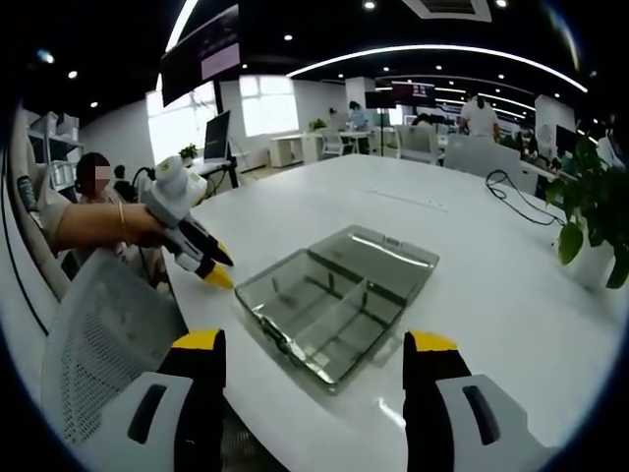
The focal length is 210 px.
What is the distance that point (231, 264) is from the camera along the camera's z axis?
0.342m

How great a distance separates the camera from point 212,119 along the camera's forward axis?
2.747 ft

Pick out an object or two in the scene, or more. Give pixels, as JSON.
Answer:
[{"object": "box", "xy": [324, 305]}]

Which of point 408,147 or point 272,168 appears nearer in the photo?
point 408,147

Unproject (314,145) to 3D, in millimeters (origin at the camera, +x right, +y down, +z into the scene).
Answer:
(-3, -1813, 3639)

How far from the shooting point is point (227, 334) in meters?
0.223

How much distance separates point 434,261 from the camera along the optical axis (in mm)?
256

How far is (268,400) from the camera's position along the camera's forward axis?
152 mm

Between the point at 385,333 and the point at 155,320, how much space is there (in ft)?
0.936

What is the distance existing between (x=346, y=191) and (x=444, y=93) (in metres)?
6.503

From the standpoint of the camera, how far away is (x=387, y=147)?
13.333 feet

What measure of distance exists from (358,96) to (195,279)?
20.115ft

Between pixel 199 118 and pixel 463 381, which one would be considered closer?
pixel 463 381

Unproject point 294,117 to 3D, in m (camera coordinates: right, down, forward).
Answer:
(-0.568, -3.381, 4.964)

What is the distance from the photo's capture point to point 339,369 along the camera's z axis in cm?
17.8

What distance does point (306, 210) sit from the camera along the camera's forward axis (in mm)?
519

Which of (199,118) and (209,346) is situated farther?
(199,118)

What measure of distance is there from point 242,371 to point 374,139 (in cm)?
450.9
